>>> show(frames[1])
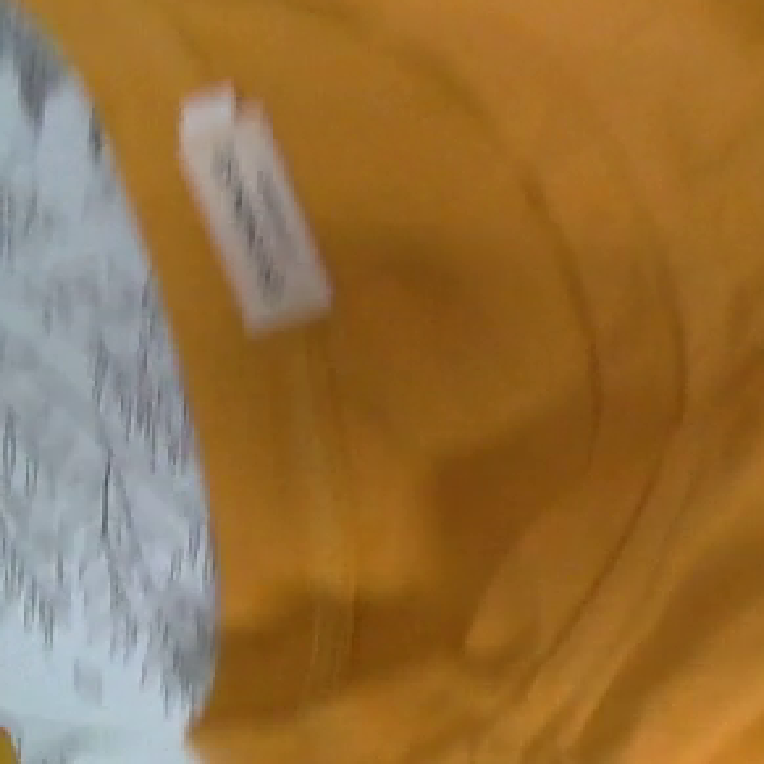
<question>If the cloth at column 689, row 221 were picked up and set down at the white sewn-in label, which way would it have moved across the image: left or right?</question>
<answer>left</answer>
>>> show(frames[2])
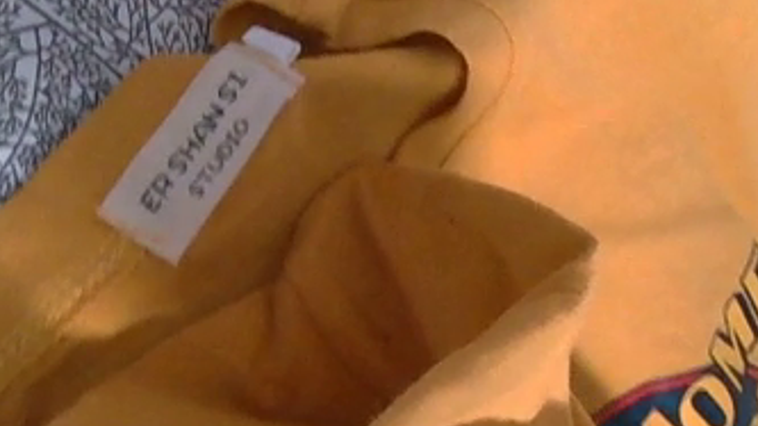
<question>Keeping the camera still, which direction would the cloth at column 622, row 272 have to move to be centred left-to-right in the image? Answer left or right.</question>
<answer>left</answer>
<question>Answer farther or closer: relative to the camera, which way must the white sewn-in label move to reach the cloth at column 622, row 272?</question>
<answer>farther</answer>
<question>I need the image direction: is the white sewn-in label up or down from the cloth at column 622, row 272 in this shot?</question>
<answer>up</answer>
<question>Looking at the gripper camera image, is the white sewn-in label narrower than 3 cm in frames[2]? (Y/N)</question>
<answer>Y</answer>
